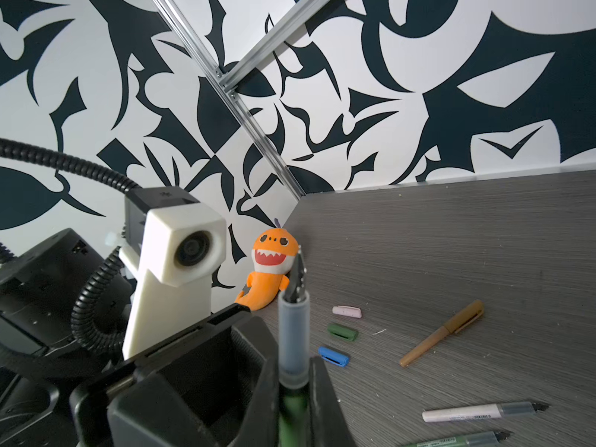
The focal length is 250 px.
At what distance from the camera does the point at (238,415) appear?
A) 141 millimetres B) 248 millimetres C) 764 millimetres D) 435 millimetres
A) 141 millimetres
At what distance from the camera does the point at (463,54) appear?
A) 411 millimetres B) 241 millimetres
A) 411 millimetres
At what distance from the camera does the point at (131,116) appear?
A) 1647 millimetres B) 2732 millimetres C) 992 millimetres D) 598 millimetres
D) 598 millimetres
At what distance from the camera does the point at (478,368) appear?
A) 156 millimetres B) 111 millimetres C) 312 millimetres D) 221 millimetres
C) 312 millimetres
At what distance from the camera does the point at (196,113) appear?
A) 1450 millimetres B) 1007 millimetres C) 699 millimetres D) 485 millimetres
C) 699 millimetres
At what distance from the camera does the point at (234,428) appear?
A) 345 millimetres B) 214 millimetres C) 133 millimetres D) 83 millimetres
C) 133 millimetres
